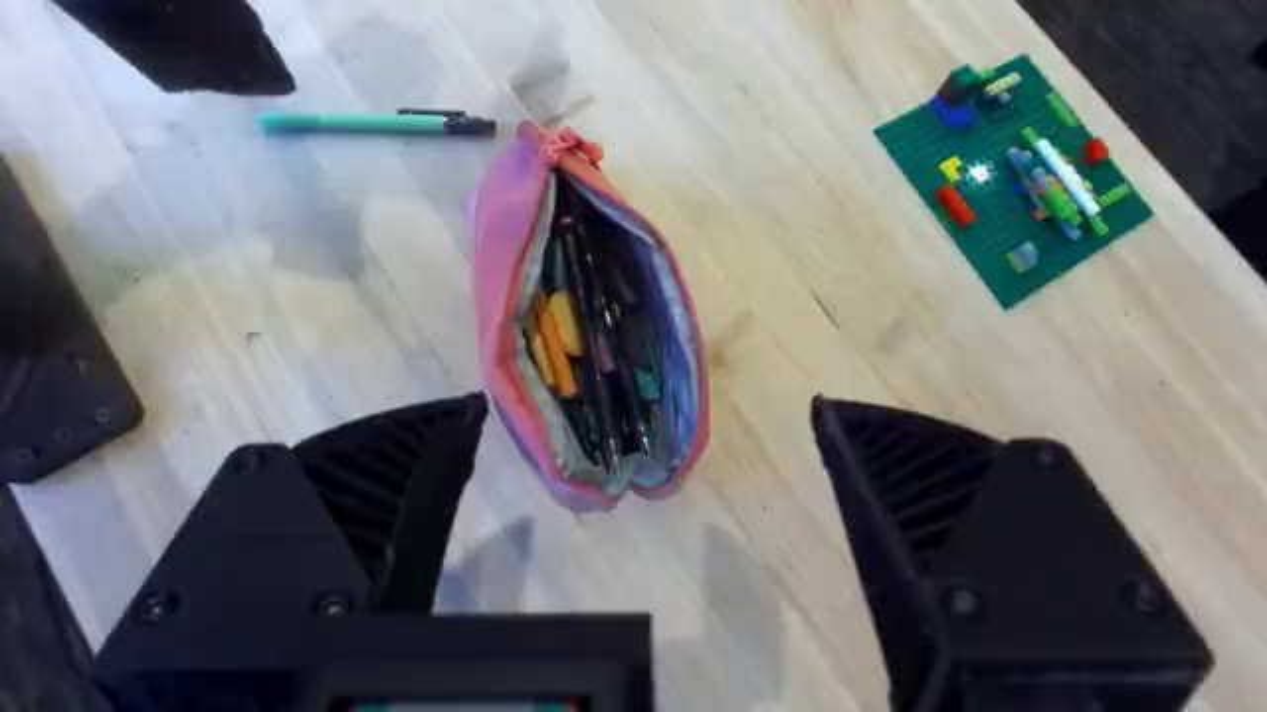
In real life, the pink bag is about 20.5 centimetres long.
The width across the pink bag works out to 11.3 centimetres.
